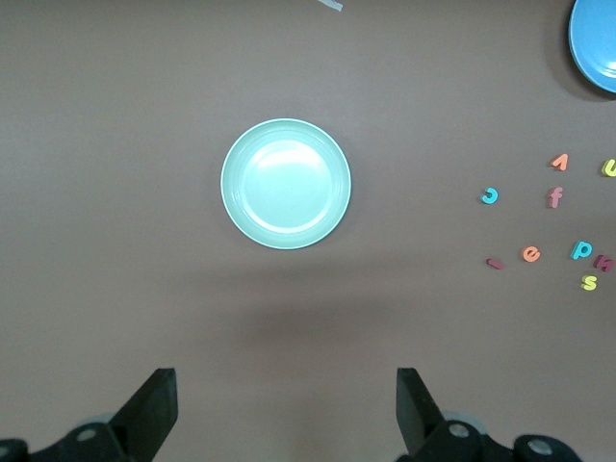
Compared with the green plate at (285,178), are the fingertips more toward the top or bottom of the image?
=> bottom
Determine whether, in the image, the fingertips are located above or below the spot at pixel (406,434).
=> above
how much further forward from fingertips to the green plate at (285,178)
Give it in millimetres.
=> 433 mm
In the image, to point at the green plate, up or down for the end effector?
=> up
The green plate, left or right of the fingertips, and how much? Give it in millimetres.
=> left by 31 mm
